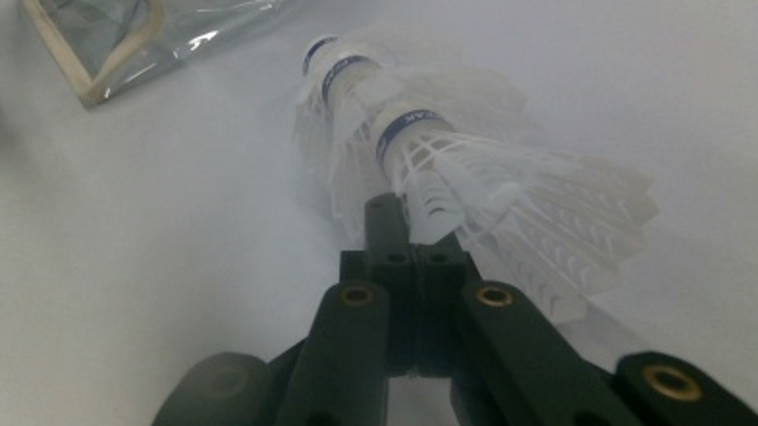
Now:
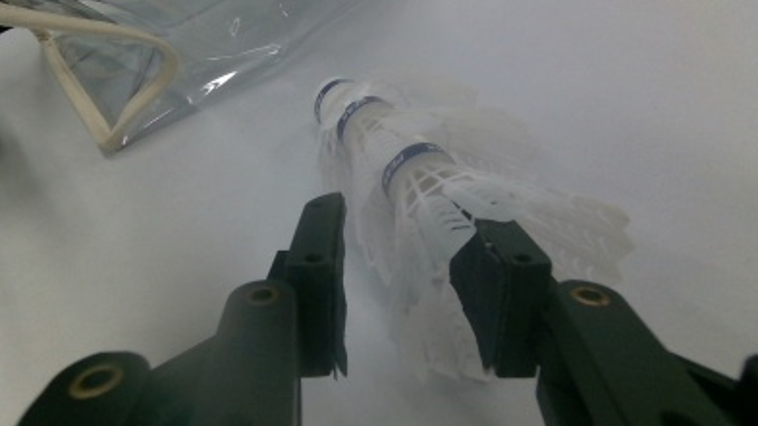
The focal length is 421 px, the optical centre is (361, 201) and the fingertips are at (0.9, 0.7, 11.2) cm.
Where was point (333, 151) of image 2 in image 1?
[318, 111]
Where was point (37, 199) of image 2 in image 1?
[13, 152]
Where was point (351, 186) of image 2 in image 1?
[336, 150]
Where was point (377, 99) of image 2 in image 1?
[363, 58]
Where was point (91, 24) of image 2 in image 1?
out of view
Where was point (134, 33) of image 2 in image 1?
out of view
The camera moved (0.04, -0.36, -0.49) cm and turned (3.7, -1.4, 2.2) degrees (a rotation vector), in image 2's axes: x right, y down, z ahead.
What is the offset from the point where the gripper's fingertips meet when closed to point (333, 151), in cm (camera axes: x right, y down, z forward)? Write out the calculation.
Same point in image 1: (318, 111)
Lens distortion: small, but the point shifts too little to triangulate reliably
Estimated depth ≈ 18.1 cm
Right of the camera = (x - centre x) × depth / focal length = (333 - 361) × 18.1 / 421 = -1.2 cm
Down from the camera = (y - centre y) × depth / focal length = (151 - 201) × 18.1 / 421 = -2.1 cm
Offset = (right, down, depth) - fingertips = (-1.2, -2.1, 18.1) - (0.9, 0.7, 11.2) = (-2.1, -2.8, 6.9) cm
Between the fingers? no
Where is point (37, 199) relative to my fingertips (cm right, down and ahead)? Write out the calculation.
Same point in image 1: (13, 152)
Lens distortion: small
Corrected for the turn = (13, 152) rotated by (-3.7, 1.4, -2.2) degrees = (30, 193)
Parallax in x = 30 - 37 = -7 px, too small to triangulate
Estimated depth ≈ 22.5 cm
Right of the camera ≈ -17.5 cm
Down from the camera ≈ -0.1 cm
Offset = (right, down, depth) - fingertips = (-17.5, -0.1, 22.5) - (0.9, 0.7, 11.2) = (-18.4, -0.8, 11.3) cm
Between the fingers? no
